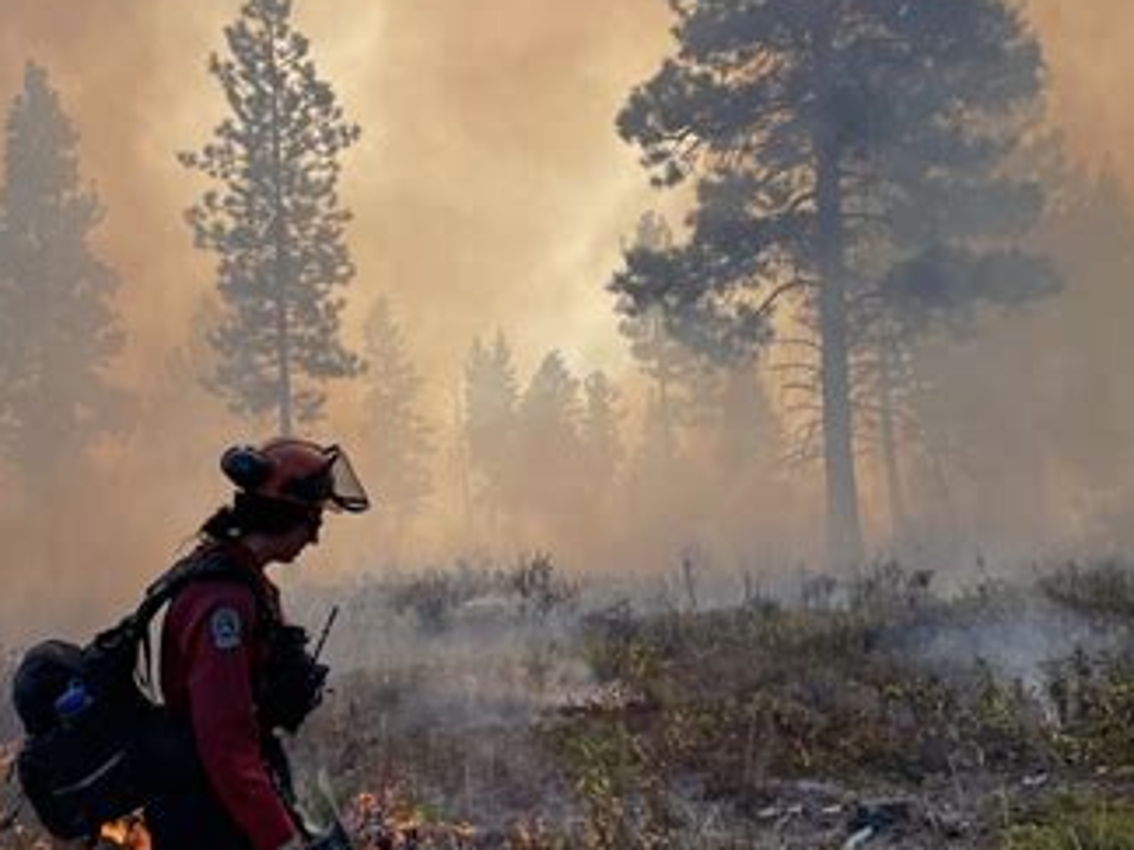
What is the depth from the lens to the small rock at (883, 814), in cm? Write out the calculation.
Opposite edges: (848, 822), (911, 812)
Actual span parallel to the image plane: about 34.7 cm
Span in the image = sqrt((911 - 848)^2 + (822 - 812)^2) = 64 px
Focal length: about 1330 px
Depth = focal length * actual span / span in the image = 1330 * 34.7 / 64 = 721.1 cm
